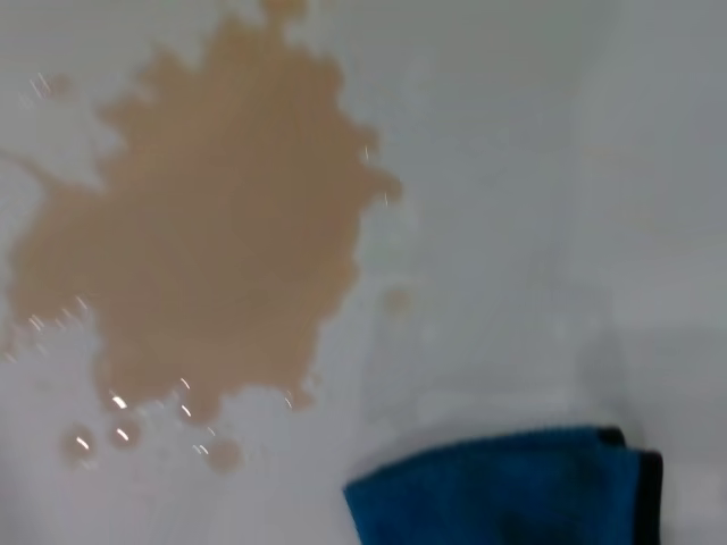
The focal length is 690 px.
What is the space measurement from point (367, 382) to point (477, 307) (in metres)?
0.05

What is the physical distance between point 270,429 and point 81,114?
14.8cm

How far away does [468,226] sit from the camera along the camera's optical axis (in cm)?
27.5

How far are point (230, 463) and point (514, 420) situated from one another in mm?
112

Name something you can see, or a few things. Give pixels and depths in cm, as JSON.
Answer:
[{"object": "stains", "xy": [206, 227], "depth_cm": 27.9}, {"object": "rag", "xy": [500, 489], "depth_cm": 26.1}]

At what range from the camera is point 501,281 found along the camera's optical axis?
272mm

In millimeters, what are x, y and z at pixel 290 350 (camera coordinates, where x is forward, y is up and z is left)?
(275, -31, 32)

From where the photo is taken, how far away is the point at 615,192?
274mm

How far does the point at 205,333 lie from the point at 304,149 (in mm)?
85

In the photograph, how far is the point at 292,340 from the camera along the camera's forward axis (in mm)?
275

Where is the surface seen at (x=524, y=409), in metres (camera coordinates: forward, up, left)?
(0.267, -0.052, -0.059)

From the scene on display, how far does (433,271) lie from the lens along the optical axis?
274 millimetres

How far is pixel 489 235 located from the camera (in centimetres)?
27.4

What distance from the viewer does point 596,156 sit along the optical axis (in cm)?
27.6

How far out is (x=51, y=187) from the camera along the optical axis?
0.28m
